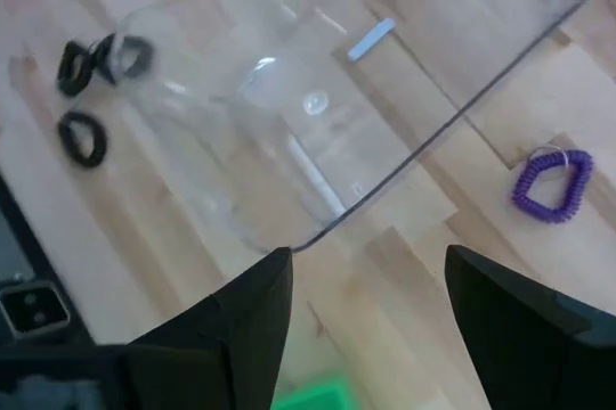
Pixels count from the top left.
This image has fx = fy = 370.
Input: Sideways move to line up with the purple keychain seen at [553, 183], please. I need it in inches. Roughly is fine. Leave out the unit. Count left as positive.
Output: -5
Input: What forward distance along the approach axis separates the fingertips from the purple keychain seen at [553, 183]? I need it in inches. Roughly is fine. Leave out the unit.
Output: 6
